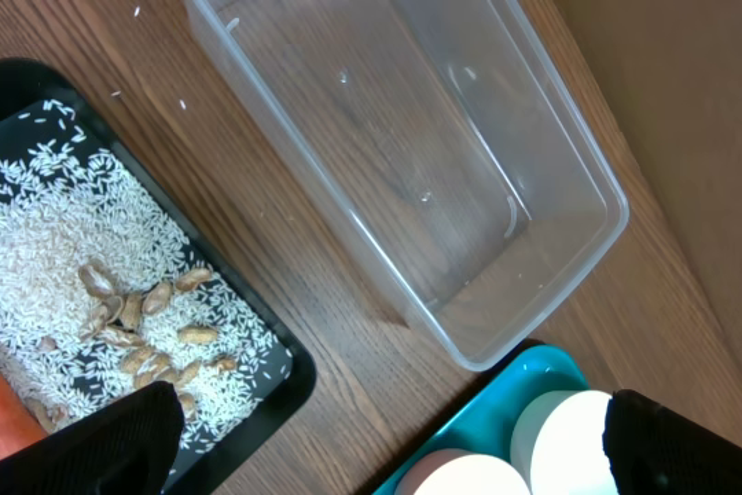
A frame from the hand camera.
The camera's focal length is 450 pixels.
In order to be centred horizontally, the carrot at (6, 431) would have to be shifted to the right.
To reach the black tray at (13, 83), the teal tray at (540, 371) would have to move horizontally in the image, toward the left.
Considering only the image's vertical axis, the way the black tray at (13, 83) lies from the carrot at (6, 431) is up.
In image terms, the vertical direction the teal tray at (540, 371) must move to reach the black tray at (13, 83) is up.
